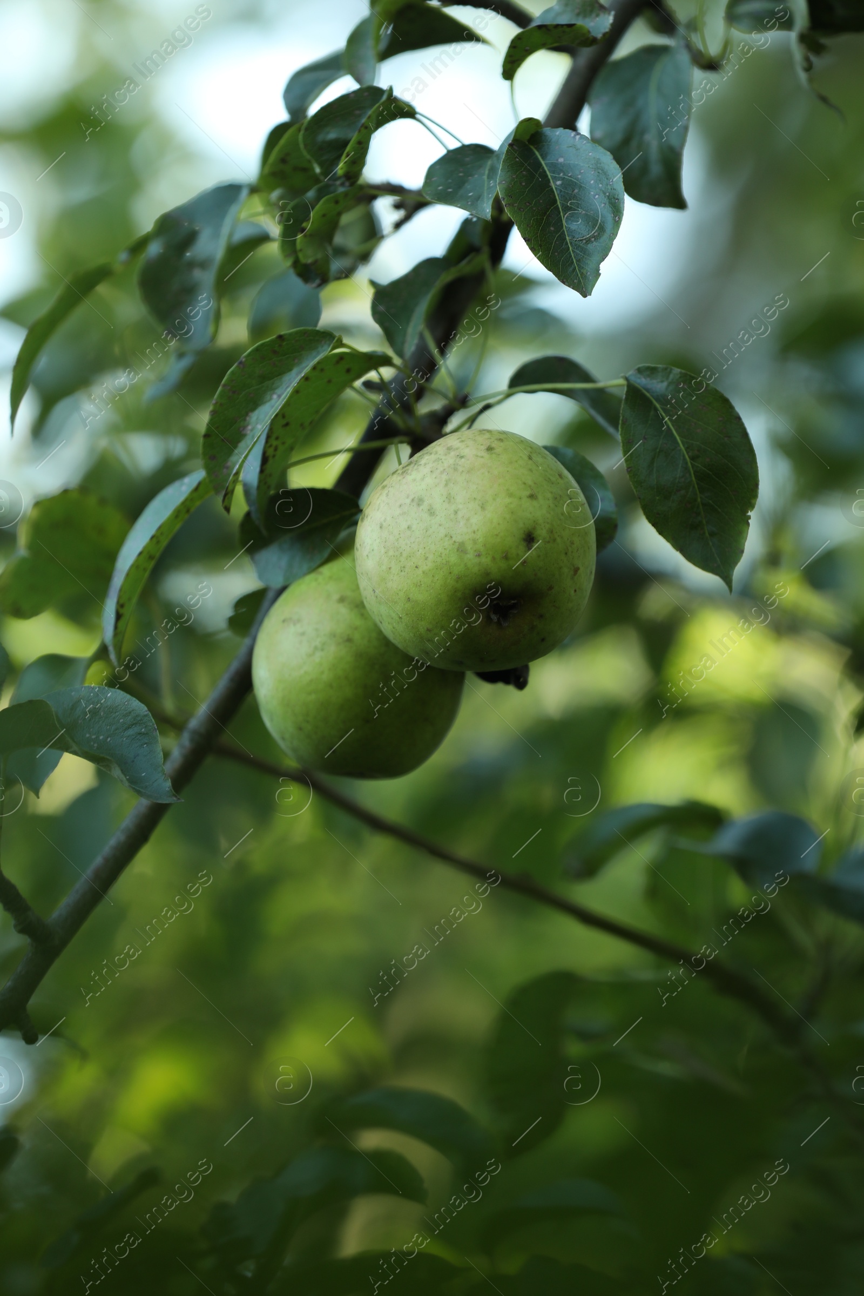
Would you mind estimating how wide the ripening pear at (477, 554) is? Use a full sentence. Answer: The span of the ripening pear at (477, 554) from edge to edge is 5.9 cm.
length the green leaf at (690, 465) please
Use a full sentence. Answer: The maximum extent of the green leaf at (690, 465) is roughly 6.2 cm.
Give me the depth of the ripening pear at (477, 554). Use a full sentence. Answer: The ripening pear at (477, 554) is at a depth of 30.3 cm.
